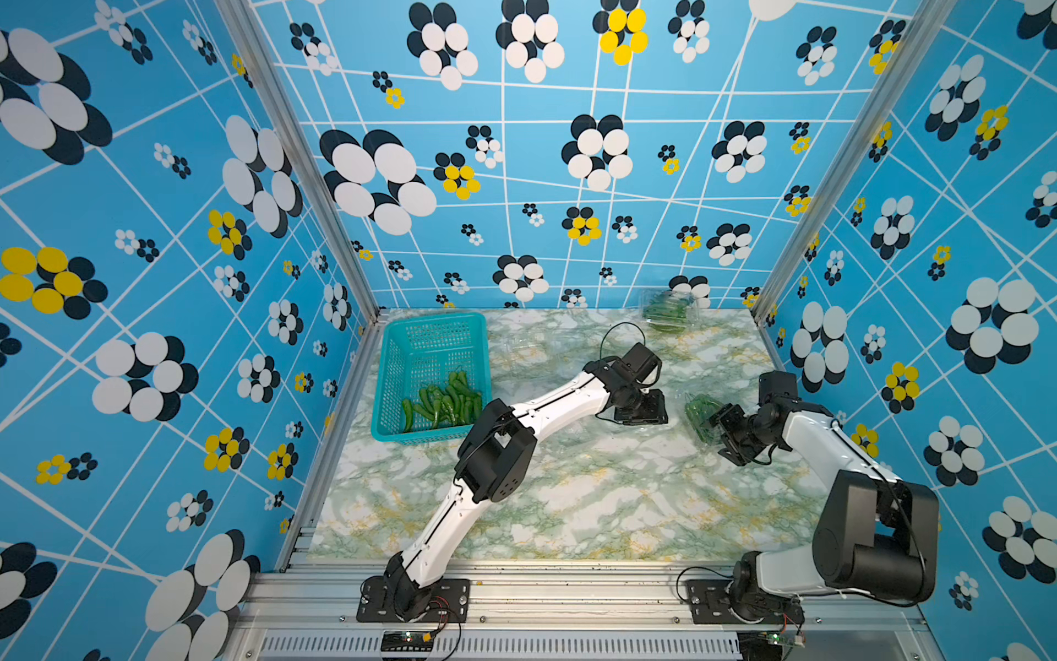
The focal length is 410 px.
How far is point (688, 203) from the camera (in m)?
1.00
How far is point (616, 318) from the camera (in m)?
1.22
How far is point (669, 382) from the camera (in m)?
1.06
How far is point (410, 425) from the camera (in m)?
0.98
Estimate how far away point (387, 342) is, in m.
1.03
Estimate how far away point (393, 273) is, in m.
1.16
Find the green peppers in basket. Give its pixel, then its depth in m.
(434, 404), 0.968 m
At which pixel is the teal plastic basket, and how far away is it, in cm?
(430, 363), 111.2 cm
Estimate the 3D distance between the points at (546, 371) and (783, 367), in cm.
67.7
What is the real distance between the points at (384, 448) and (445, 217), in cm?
58.6
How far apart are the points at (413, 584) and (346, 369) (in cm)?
69.4
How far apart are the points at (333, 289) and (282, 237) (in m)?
0.22
